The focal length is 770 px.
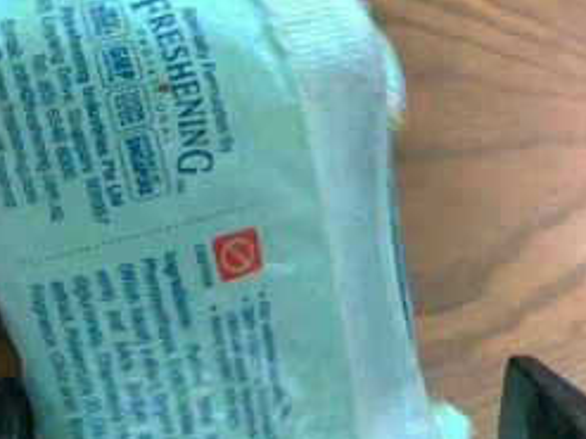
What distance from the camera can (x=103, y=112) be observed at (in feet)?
0.25

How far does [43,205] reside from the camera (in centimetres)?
7.9

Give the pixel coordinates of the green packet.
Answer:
(183, 207)

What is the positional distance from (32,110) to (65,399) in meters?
0.03

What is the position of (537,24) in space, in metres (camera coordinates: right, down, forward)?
(0.066, -0.053, 0.210)

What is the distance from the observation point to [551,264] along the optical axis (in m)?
0.24

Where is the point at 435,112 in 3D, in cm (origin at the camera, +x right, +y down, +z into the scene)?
(3.3, -2.5, 17.8)

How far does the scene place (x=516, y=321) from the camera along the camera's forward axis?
0.743ft

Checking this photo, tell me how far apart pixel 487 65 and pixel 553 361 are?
10.7 cm

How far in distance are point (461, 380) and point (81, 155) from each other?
15.3 centimetres

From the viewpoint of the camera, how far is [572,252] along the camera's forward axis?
0.25 m

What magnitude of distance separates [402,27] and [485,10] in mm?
36

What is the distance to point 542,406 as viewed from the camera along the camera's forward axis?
0.09m

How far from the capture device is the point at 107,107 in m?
0.08

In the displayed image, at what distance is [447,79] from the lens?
180 mm
